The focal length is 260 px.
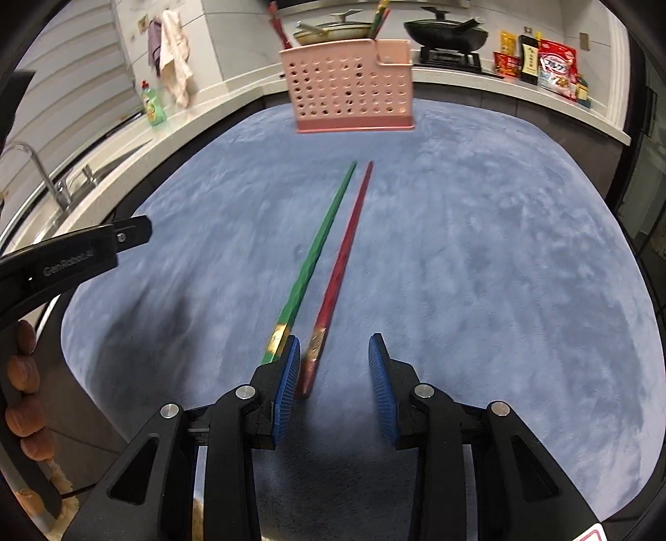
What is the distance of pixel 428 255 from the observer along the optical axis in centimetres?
17.5

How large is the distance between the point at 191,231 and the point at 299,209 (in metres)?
0.118

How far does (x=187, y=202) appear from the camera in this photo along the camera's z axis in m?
0.277

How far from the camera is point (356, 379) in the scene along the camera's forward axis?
13.0 centimetres

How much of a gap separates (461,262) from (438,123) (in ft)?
1.020

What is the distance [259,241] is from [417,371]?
156mm

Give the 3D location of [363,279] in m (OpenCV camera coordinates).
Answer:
(0.019, 0.000, 0.169)

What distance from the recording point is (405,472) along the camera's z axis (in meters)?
0.095

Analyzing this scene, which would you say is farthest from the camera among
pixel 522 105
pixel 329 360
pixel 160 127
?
pixel 160 127

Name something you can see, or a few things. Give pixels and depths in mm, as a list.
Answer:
- pink holder [350,83]: 282 mm
- blue-covered desk [478,249]: 172 mm
- red chopstick [341,266]: 174 mm
- green chopstick [316,249]: 186 mm

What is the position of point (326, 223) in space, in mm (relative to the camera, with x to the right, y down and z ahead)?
(-7, -45, 204)

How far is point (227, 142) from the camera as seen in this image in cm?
40.5

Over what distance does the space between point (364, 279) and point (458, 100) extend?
73.1cm

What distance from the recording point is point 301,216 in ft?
0.717

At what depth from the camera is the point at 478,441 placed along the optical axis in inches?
2.50

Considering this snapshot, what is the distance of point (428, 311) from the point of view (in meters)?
0.148

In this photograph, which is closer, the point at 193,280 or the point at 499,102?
the point at 193,280
